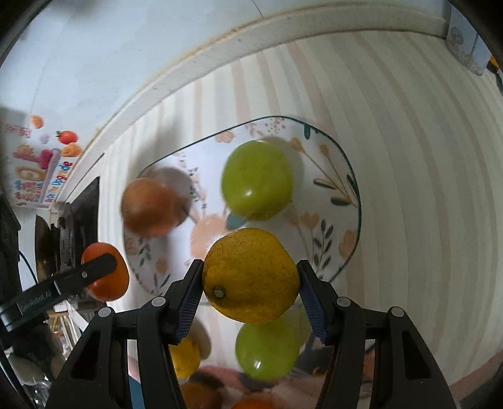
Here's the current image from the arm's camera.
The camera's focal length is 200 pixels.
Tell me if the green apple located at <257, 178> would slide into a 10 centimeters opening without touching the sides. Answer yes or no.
yes

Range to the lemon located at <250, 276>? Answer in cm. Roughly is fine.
9 centimeters

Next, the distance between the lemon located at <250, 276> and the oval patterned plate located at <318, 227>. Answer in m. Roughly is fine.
0.08 meters

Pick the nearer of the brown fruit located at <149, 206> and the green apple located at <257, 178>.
the green apple

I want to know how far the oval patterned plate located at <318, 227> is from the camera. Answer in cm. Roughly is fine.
15 centimeters

